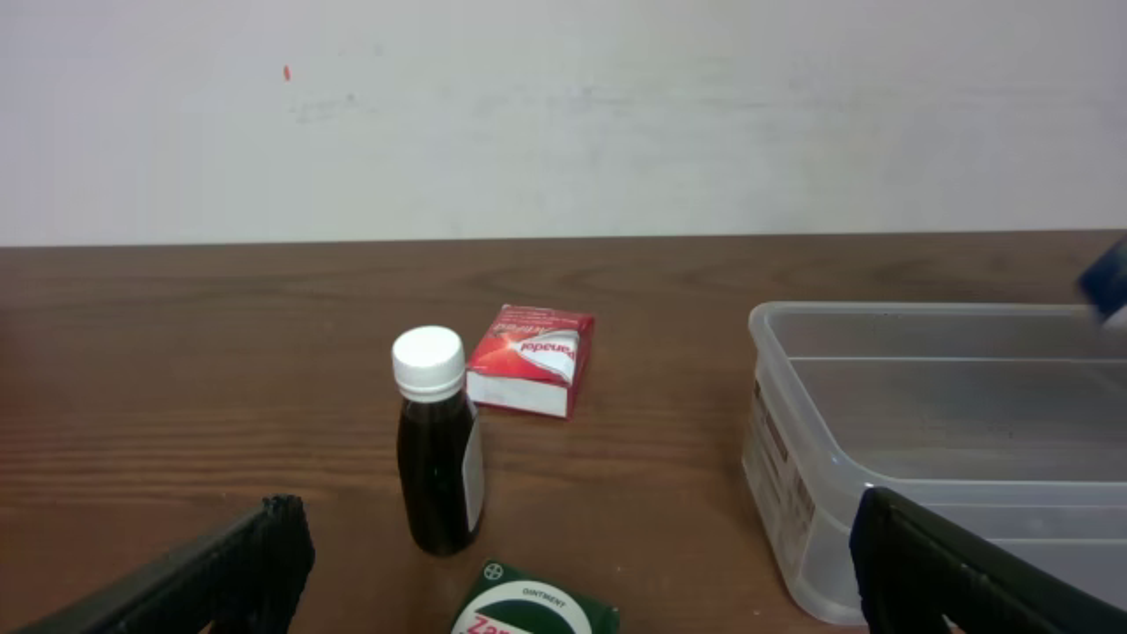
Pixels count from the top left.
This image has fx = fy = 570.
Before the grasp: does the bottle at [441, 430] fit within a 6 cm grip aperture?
Yes

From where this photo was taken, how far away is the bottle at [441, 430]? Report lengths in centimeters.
24.8

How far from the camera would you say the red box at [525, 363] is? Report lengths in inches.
14.4

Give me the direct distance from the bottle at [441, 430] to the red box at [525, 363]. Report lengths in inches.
4.8

